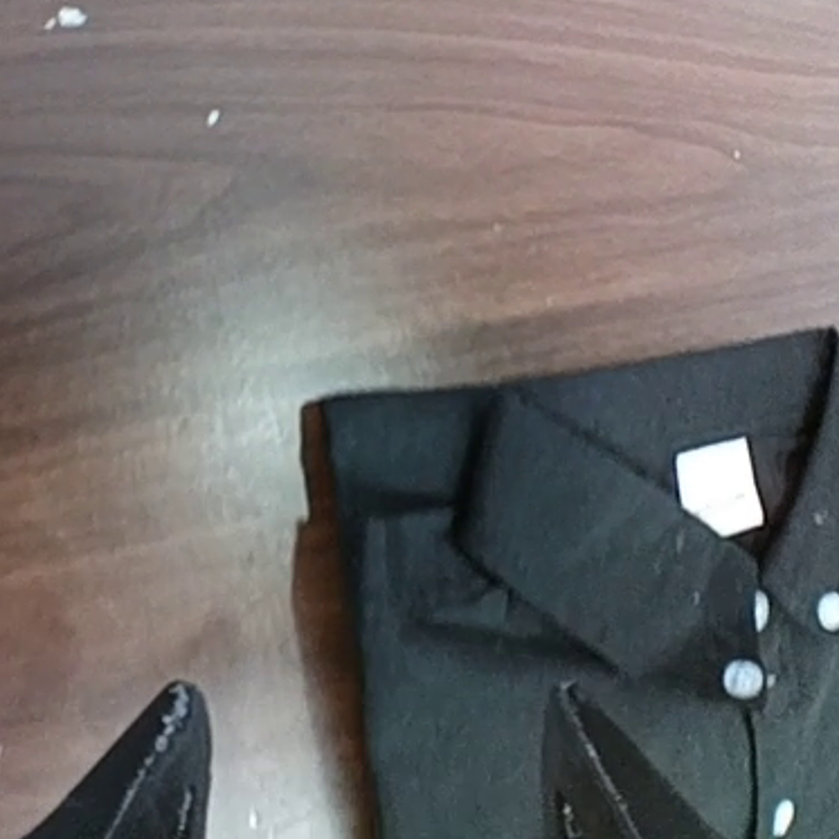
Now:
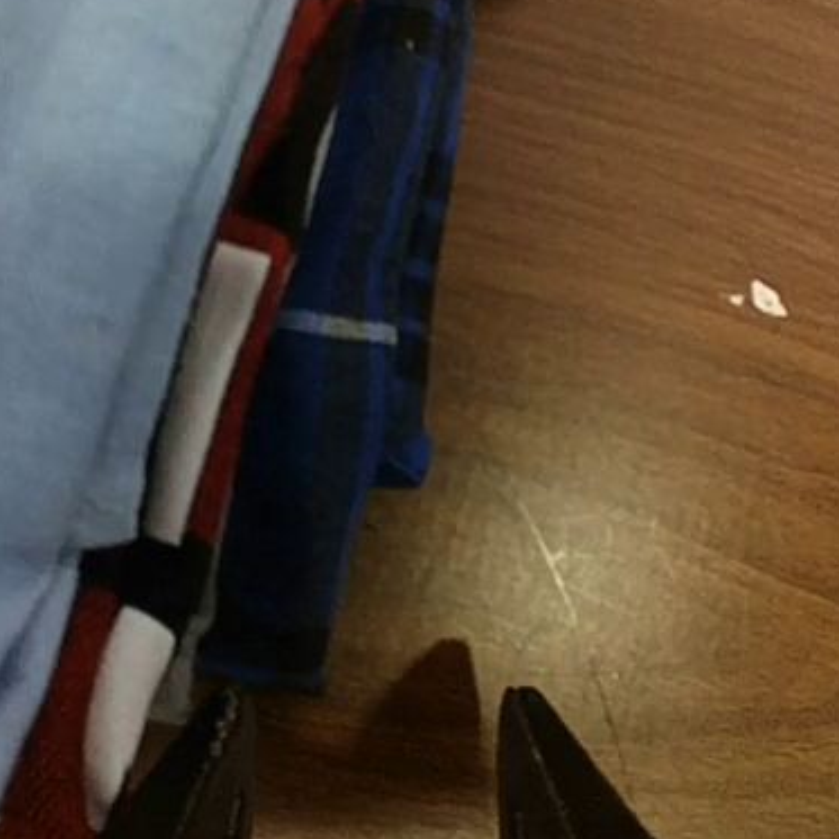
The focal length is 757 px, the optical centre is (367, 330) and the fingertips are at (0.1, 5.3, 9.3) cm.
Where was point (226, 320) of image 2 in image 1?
out of view
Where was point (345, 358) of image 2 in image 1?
out of view
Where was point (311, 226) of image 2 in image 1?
out of view
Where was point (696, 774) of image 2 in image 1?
[114, 289]
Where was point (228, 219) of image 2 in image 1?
out of view
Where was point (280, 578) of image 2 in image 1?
out of view
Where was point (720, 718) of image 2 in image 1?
[118, 251]
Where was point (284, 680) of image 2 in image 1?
out of view
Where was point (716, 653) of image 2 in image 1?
[99, 214]
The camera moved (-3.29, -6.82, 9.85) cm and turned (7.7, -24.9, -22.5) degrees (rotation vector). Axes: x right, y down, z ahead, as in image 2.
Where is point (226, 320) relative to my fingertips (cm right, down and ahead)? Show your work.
Same point in image 1: out of view, so can't triangulate
Estimated depth ~ 8.4 cm
Right of the camera = (x - centre x) * depth / focal length = (226 - 367) * 8.4 / 757 = -1.6 cm
Down from the camera = (y - centre y) * depth / focal length = (320 - 330) * 8.4 / 757 = -0.1 cm
From the fingertips = (right, down, depth) - fingertips = (-1.6, -0.1, 8.4) - (0.1, 5.3, 9.3) = (-1.7, -5.4, -0.9) cm
If I closed now, would that point be between the fingertips? no
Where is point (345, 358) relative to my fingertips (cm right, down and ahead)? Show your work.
Same point in image 1: out of view, so can't triangulate
Estimated depth ~ 10.4 cm
Right of the camera = (x - centre x) * depth / focal length = (345 - 367) * 10.4 / 757 = -0.3 cm
Down from the camera = (y - centre y) * depth / focal length = (358 - 330) * 10.4 / 757 = 0.4 cm
From the fingertips = (right, down, depth) - fingertips = (-0.3, 0.4, 10.4) - (0.1, 5.3, 9.3) = (-0.4, -4.9, 1.1) cm
If I closed now, would that point be between the fingertips? no
